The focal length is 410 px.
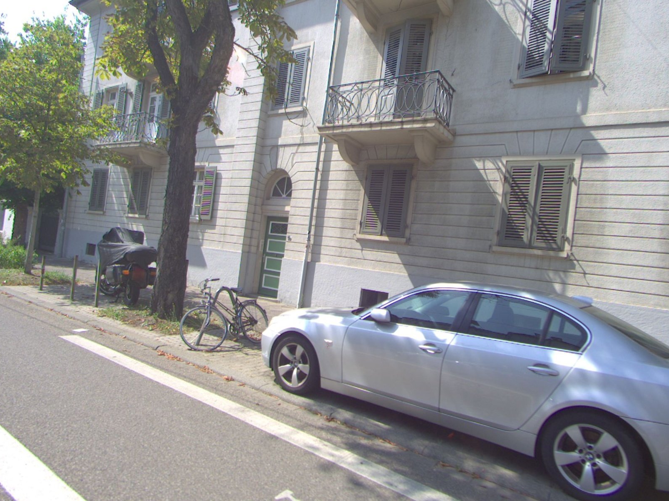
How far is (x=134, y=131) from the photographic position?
52.9 feet

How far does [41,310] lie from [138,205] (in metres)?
8.54

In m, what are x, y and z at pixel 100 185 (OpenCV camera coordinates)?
(-9.57, -2.58, 17.26)

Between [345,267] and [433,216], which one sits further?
[345,267]

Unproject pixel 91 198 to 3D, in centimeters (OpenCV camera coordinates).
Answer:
(-1009, -205, 1750)

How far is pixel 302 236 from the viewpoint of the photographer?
11336 millimetres

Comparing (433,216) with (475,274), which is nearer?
(475,274)

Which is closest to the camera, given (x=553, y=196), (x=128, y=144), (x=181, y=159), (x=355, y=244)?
(x=181, y=159)

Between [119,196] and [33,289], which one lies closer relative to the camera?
[33,289]

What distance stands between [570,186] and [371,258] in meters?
4.46

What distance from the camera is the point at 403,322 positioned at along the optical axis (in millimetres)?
4137

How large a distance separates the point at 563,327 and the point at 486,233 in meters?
5.57

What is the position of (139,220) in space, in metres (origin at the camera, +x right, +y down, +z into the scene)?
(-7.17, -1.05, 15.41)

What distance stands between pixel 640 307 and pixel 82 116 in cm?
1318

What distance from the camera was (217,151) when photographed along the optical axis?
13.3 metres

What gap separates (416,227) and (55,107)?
9199mm

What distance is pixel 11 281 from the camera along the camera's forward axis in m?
10.1

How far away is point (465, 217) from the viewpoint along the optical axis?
29.0 ft

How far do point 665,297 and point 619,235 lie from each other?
123 centimetres

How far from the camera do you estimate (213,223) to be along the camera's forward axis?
13067 mm

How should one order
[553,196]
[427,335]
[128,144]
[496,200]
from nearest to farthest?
1. [427,335]
2. [553,196]
3. [496,200]
4. [128,144]

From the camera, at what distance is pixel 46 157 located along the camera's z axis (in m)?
10.3

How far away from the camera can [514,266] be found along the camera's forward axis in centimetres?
820
